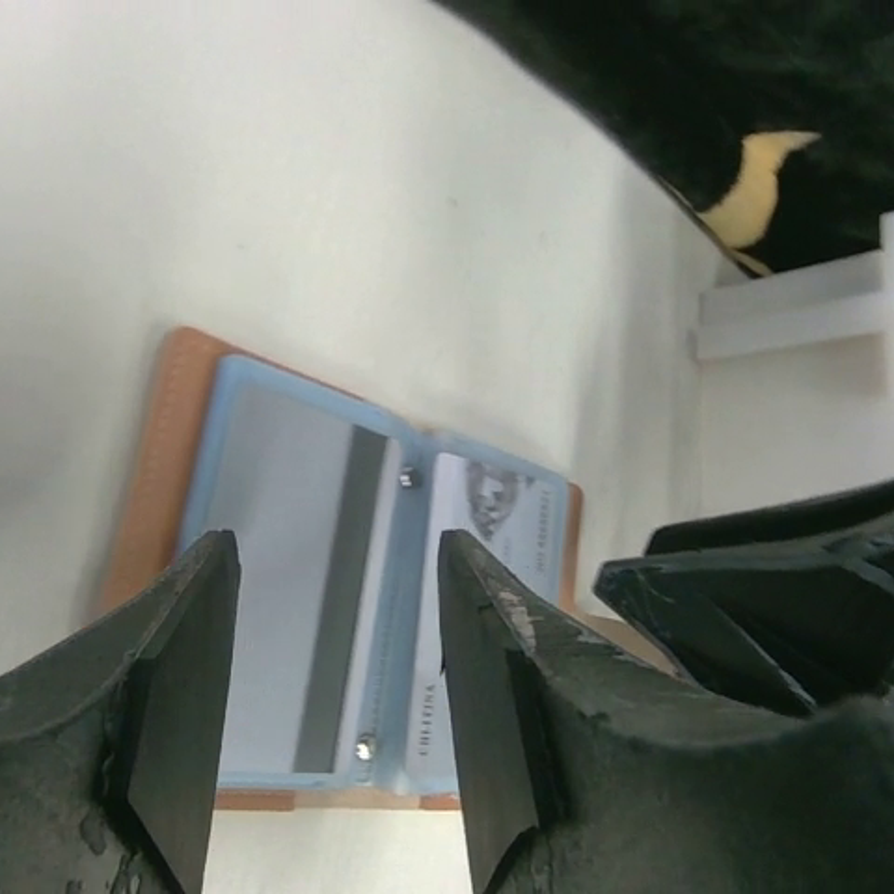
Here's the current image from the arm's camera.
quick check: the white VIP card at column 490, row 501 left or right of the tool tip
Easy: right.
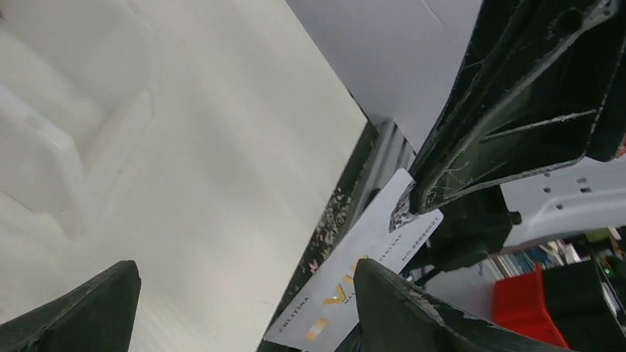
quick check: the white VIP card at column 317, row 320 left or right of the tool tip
Easy: right.
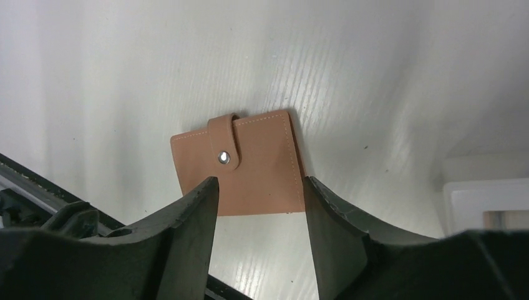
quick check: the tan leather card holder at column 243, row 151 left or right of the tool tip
Easy: left.
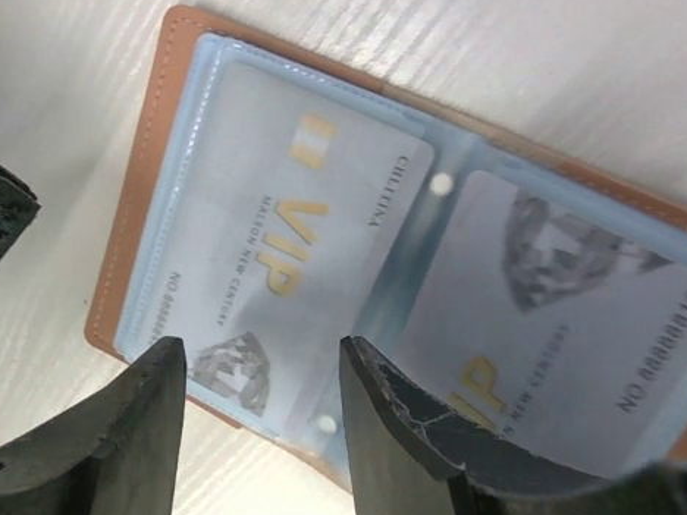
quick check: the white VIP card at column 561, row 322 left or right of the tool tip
Easy: right.
